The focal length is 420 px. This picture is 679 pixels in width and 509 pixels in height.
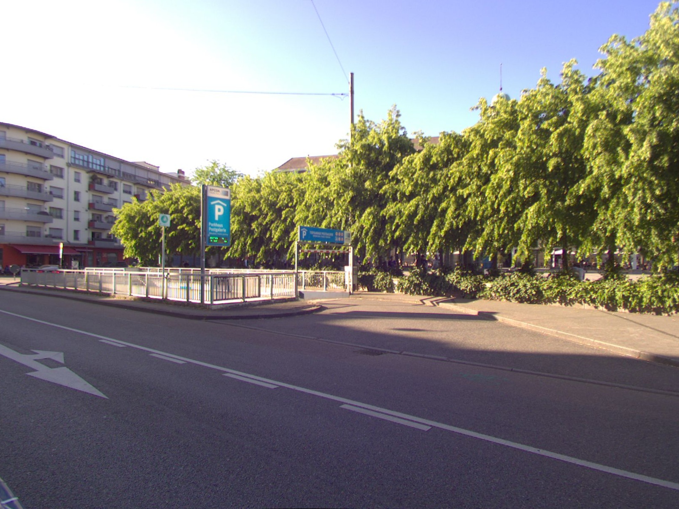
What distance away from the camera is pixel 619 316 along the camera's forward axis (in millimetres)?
11680

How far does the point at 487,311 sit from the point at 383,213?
676cm

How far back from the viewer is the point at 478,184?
51.4ft

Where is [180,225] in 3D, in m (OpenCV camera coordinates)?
(-12.46, -2.18, 32.51)

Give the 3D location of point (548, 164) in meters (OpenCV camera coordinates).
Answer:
(6.45, -2.71, 13.64)

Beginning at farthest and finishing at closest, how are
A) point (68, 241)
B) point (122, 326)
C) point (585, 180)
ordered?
point (68, 241) > point (585, 180) > point (122, 326)

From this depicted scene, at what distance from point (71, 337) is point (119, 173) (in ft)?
227

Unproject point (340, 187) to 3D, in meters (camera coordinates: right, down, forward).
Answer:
(0.00, -3.01, 19.53)

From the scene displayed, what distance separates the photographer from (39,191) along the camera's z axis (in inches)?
2052

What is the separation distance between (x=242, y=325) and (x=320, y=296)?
965cm

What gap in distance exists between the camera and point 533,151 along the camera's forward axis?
13.9 meters

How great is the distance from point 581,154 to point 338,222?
36.4 ft

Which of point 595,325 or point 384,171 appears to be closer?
point 595,325

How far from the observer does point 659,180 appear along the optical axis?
1083 centimetres

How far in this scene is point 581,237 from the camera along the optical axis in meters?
13.7

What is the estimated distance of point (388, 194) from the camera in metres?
18.5

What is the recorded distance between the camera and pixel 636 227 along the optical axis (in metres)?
11.7

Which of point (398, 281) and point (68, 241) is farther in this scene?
point (68, 241)

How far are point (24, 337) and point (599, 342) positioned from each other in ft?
37.5

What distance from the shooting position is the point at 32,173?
168 feet

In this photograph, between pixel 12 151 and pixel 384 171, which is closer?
pixel 384 171

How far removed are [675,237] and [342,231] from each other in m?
11.3

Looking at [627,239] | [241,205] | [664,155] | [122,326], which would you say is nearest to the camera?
[122,326]
